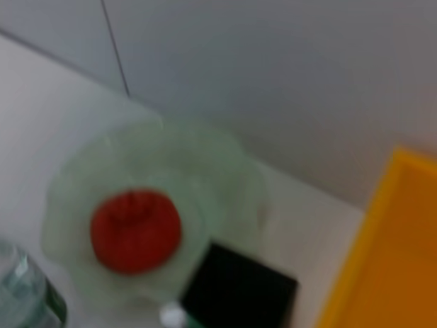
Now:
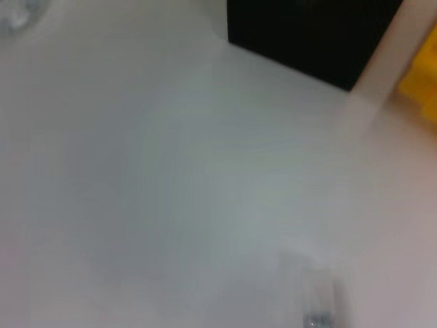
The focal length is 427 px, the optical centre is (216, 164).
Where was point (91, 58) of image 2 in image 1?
out of view
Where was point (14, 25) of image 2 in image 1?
out of view
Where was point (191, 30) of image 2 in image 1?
out of view
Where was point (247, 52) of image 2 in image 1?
out of view
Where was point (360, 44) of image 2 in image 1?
out of view
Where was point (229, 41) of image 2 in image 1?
out of view
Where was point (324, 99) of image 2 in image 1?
out of view
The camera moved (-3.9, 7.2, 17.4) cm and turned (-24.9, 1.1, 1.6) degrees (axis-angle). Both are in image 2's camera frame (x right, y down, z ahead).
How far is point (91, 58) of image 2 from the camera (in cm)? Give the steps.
In image 1: out of view, so can't triangulate
Estimated depth ≈ 23.8 cm
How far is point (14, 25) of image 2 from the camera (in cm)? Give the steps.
In image 1: out of view, so can't triangulate
Estimated depth ≈ 24.4 cm
